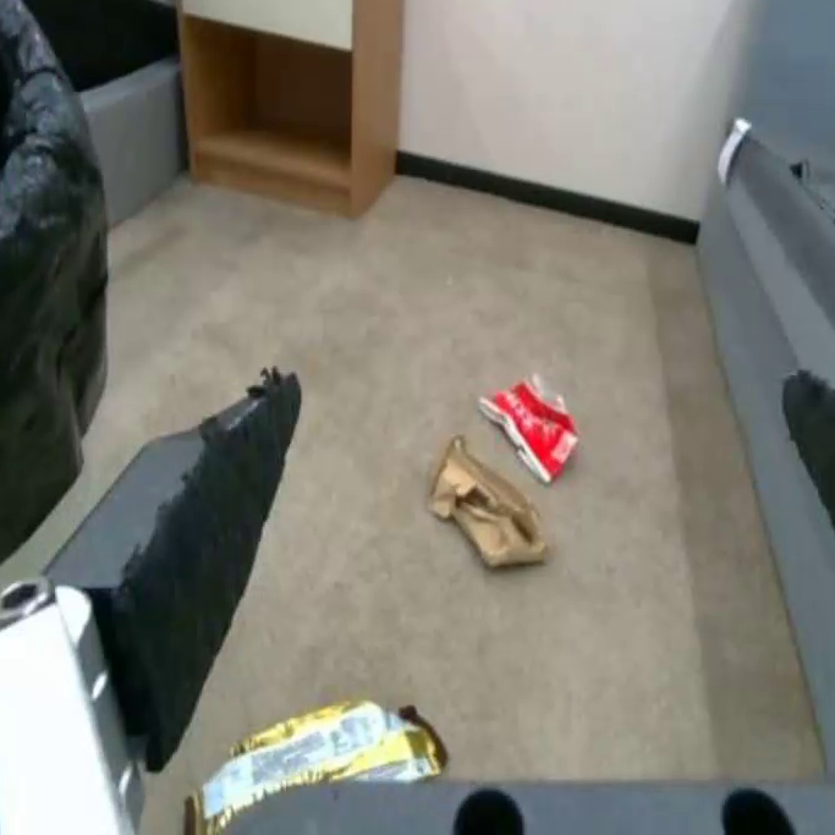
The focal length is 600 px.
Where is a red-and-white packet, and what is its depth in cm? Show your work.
Pixel: (531, 424)
Edge pixels: (508, 389), (568, 461)
Apparent size = √((568 − 508)² + (461 − 389)²) = 94 px
Actual size ≈ 14.5 cm
Distance = focal length × actual size / apparent size = 600 × 14.5 / 94 = 92.6 cm
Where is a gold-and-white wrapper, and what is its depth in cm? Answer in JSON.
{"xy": [318, 750], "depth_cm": 50.6}
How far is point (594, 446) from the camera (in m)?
0.906
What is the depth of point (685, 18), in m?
1.406
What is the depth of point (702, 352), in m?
1.173
